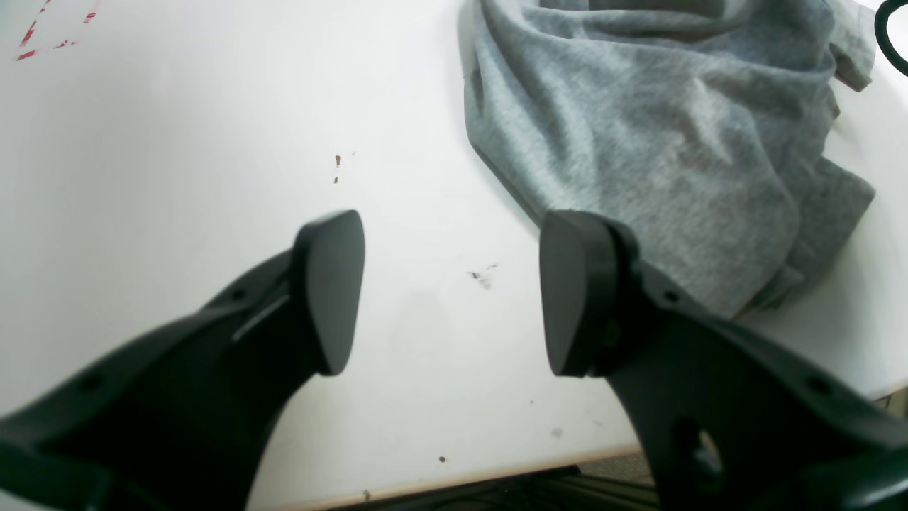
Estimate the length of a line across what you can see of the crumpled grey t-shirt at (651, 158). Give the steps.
Physical span ≈ 21.8 cm
Edge pixels: (482, 158), (826, 158)
Span in the image = 826 − 482 = 344 px
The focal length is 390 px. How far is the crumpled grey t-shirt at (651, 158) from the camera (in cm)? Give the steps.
Distance = focal length × physical span / span in the image = 390 × 21.8 / 344 = 24.7 cm
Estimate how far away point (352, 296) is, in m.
0.107
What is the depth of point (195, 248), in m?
0.232
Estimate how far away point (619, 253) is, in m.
0.081
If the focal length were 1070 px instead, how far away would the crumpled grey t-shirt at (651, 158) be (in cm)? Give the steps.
Distance = focal length × physical span / span in the image = 1070 × 21.8 / 344 = 67.8 cm
